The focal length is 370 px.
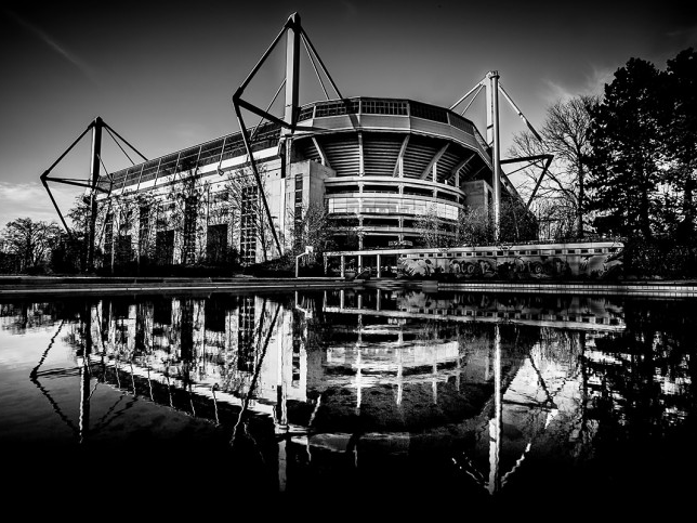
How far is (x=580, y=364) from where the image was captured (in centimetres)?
361

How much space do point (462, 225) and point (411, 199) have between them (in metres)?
14.5

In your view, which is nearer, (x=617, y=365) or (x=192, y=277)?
(x=617, y=365)

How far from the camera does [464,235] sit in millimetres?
35999

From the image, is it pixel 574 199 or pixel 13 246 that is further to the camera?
pixel 13 246

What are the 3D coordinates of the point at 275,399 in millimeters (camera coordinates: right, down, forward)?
(-505, 954, 2574)

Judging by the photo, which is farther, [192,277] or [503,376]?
[192,277]

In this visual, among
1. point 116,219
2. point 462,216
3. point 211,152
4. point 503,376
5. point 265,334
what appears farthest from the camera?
point 211,152

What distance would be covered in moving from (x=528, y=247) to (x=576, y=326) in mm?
19383

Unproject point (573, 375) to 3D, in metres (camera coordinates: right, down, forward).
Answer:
(1.98, 1.00, 3.18)

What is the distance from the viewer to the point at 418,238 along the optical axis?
50.2 meters

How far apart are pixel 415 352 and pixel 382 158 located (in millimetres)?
52558

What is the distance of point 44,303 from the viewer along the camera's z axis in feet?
35.8

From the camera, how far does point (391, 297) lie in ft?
51.4

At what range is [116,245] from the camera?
43332 mm

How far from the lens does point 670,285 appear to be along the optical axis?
51.5 ft

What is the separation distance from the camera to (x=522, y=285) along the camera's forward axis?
1985cm

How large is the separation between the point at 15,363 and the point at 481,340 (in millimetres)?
5260

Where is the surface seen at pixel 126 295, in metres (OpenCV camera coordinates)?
(-8.40, 1.26, 14.19)

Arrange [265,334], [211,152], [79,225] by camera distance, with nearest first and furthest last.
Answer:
[265,334] → [79,225] → [211,152]

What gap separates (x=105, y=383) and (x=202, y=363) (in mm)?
916

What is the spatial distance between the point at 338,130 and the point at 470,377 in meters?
50.3

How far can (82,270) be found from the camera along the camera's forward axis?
103 ft
